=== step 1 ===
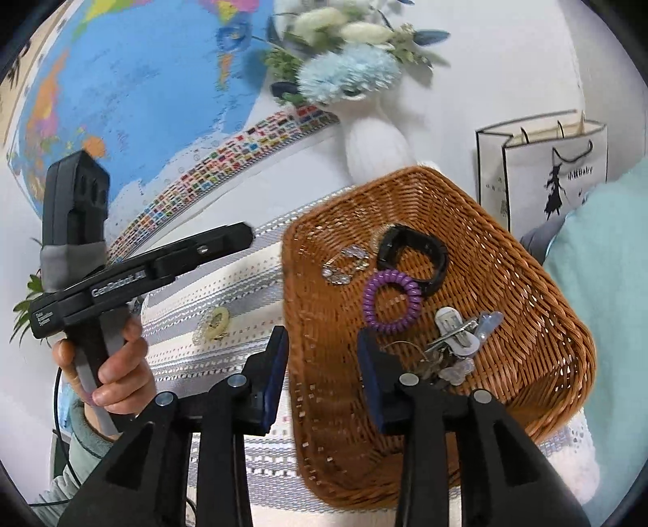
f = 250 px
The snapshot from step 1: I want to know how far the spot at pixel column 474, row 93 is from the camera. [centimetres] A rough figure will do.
28 cm
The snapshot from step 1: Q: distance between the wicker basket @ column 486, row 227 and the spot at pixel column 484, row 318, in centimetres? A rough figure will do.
7 cm
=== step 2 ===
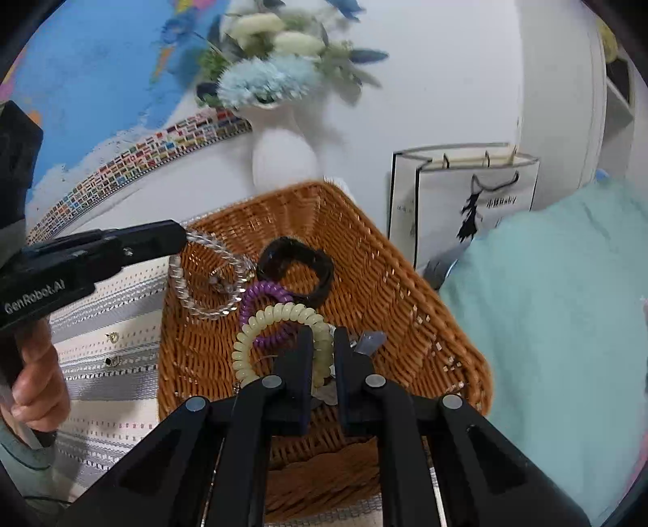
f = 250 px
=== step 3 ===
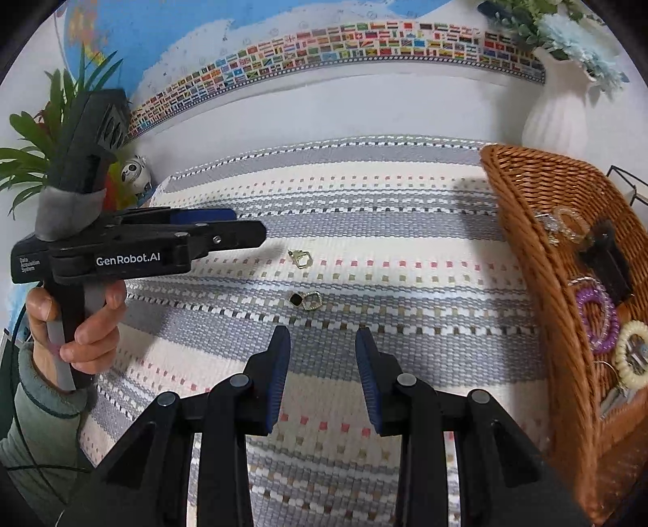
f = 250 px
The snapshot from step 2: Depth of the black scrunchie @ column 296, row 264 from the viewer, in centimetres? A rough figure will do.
25 cm
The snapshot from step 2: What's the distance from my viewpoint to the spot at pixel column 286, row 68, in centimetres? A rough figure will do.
19 cm
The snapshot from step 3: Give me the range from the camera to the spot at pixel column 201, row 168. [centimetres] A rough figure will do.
38 cm
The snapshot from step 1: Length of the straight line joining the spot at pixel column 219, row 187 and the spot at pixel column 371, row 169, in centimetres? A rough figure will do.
28 cm
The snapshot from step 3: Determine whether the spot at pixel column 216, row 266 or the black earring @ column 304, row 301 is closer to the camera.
The black earring @ column 304, row 301
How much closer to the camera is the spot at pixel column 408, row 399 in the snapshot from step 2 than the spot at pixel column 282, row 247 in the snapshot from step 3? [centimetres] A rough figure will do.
16 cm
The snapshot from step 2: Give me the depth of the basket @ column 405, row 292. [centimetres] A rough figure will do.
16 cm
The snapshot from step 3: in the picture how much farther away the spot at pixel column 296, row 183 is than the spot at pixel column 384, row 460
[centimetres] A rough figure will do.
18 cm
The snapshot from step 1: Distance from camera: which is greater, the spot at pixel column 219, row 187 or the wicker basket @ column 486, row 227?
The spot at pixel column 219, row 187
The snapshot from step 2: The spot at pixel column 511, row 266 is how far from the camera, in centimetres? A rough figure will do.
18 cm
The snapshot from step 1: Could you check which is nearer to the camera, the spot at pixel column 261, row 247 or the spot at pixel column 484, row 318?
The spot at pixel column 484, row 318
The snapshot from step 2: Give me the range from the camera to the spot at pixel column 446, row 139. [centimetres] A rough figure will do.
40 cm
